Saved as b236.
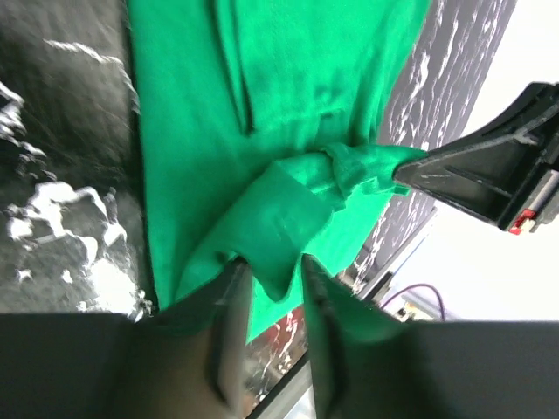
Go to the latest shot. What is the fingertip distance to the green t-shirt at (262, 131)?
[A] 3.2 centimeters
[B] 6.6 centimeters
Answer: B
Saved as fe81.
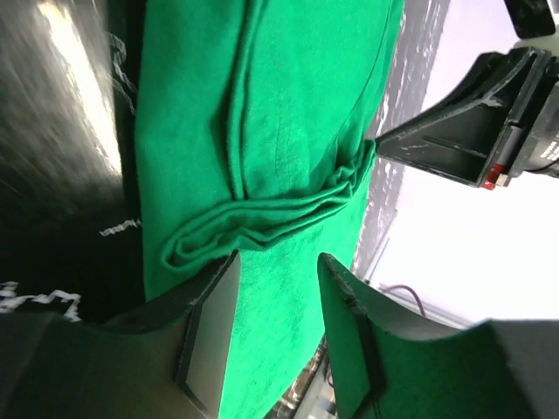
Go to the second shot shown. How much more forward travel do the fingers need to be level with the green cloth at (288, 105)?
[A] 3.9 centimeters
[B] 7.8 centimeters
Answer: A
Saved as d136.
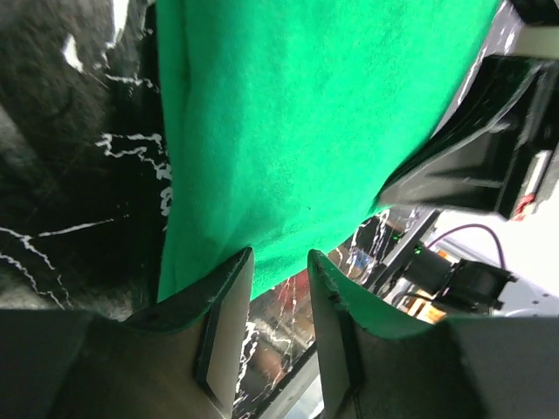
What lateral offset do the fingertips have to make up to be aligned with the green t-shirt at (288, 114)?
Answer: Right: 0.5 centimeters.
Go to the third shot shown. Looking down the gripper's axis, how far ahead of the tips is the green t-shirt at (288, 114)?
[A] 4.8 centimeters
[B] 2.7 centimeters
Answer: B
